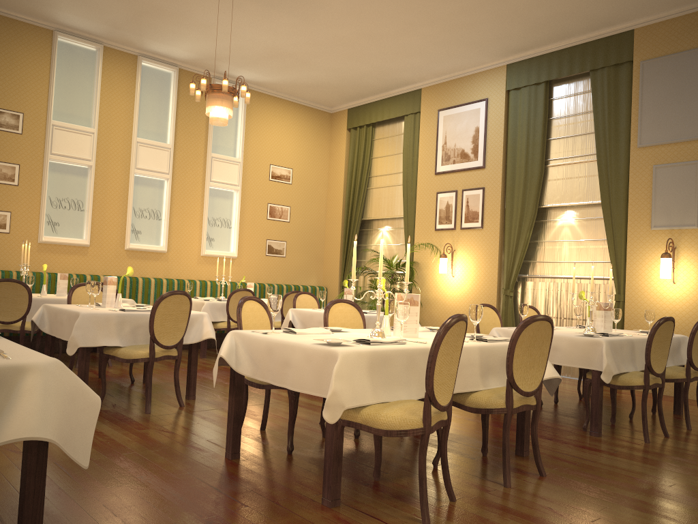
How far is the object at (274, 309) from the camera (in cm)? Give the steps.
Endpoints: (274, 294), (274, 330)
Physical size ≈ 21.8 cm
Apparent size = 330 - 294 = 36 px
Focal length ≈ 600 px
Depth = focal length × physical size / apparent size = 600 × 21.8 / 36 = 363.3 cm
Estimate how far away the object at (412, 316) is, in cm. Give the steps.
Endpoints: (408, 293), (405, 337)
Physical size ≈ 27.8 cm
Apparent size = √((408 - 405)² + (337 - 293)²) = 44 px
Depth = focal length × physical size / apparent size = 600 × 27.8 / 44 = 379.1 cm
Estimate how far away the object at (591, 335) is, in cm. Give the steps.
Endpoints: (578, 334), (601, 335)
Physical size ≈ 19.0 cm
Apparent size = √((601 - 578)² + (335 - 334)²) = 23 px
Depth = focal length × physical size / apparent size = 600 × 19.0 / 23 = 495.7 cm
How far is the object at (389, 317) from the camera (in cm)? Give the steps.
Endpoints: (393, 298), (390, 331)
Physical size ≈ 23.2 cm
Apparent size = √((393 - 390)² + (331 - 298)²) = 33 px
Depth = focal length × physical size / apparent size = 600 × 23.2 / 33 = 421.8 cm
